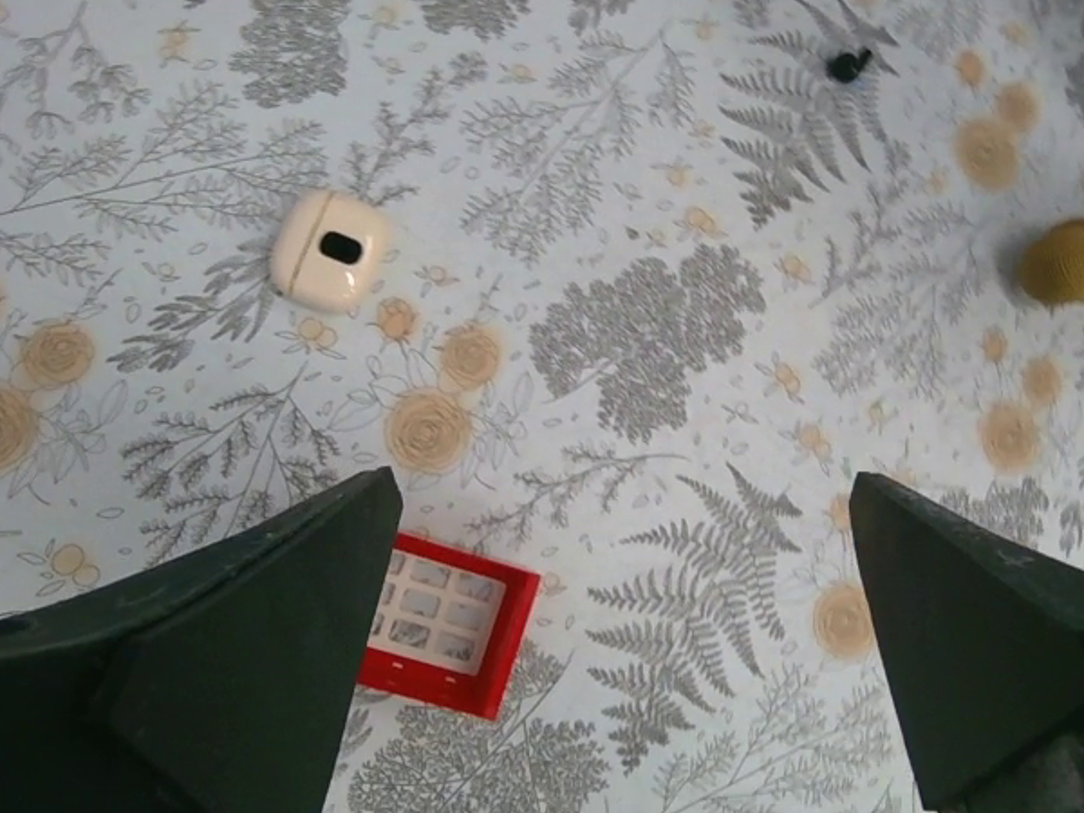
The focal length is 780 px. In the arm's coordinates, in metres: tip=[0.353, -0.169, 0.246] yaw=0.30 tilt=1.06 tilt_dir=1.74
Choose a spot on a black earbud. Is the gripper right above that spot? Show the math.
Black earbud: at (848, 64)
Spot straight below the gripper: (507, 511)
Gap right in the picture ~ 0.183 m
Gap up in the picture ~ 0.254 m
Picture right, in the arm's axes = (cos(yaw), sin(yaw)) = (cos(0.30), sin(0.30)) = (0.955, 0.296)
Picture up, in the arm's axes = (-sin(yaw), cos(yaw)) = (-0.296, 0.955)
Move = gap right * picture right + gap up * picture up = 0.183 * (0.955, 0.296) + 0.254 * (-0.296, 0.955) = (0.100, 0.297) m
Goal = tip + move = (0.353, -0.169) + (0.100, 0.297) = (0.453, 0.128) m
Length of the move = sqrt(0.100**2 + 0.297**2) = 0.313 m
Lined up (within 0.02 m)? 0.313 >= 0.02, so no
